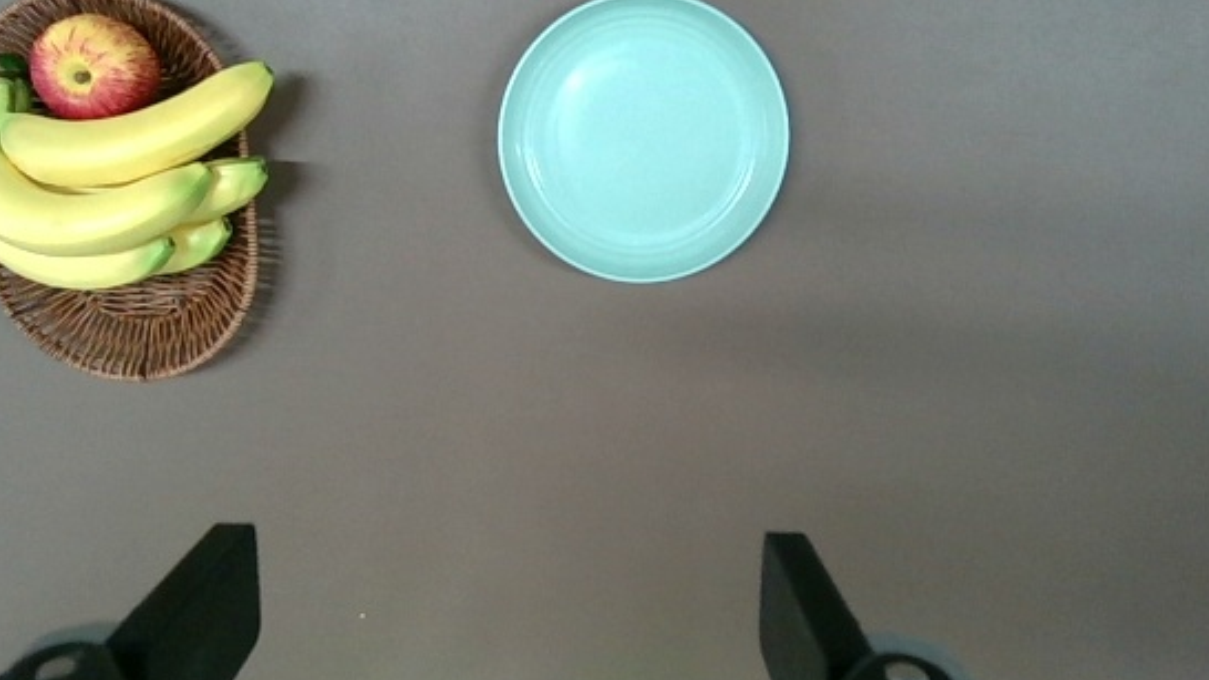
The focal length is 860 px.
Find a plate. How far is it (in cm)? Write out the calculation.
Location: (643, 114)
Edges: (499, 137), (789, 137)
Apparent size = 789 - 499 = 290 px
True size: about 20.1 cm
Distance from the camera = focal length * true size / apparent size = 860 * 20.1 / 290 = 59.6 cm
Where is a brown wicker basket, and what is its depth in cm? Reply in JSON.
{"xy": [167, 324], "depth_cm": 64.2}
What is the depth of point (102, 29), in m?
0.55
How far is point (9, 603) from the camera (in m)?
0.71
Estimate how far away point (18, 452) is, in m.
0.68
